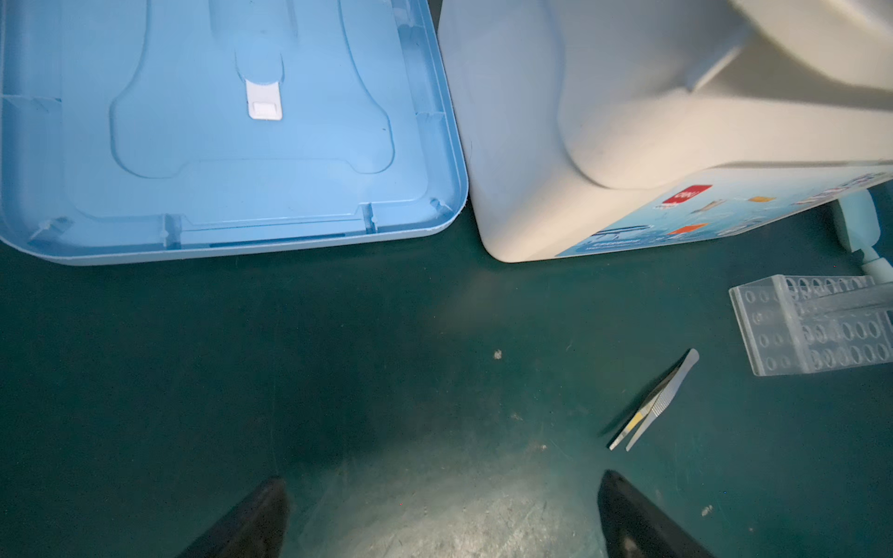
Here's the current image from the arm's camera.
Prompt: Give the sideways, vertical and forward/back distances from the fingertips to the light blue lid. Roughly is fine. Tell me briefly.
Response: Approximately 155 mm left, 70 mm up and 120 mm forward.

